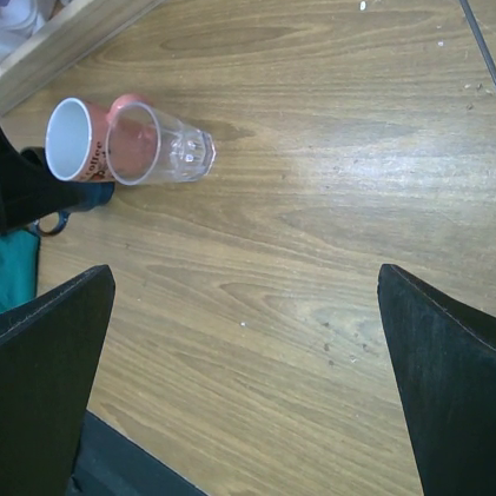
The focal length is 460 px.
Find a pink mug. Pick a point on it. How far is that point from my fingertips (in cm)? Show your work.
Where the fingertips would meet: at (243, 277), depth ≈ 14.9 cm
Pink mug: at (79, 124), depth ≈ 40.2 cm
Forward = object depth - fingertip depth = 40.2 - 14.9 = 25.3 cm
Right of the fingertips ≈ -15.3 cm
Down from the fingertips ≈ -9.9 cm
Distance = √(forward² + right² + down²) = √(25.3² + (-15.3)² + (-9.9)²) = 31.2 cm
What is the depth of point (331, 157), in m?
0.331
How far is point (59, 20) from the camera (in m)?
0.463
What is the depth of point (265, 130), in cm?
36.8
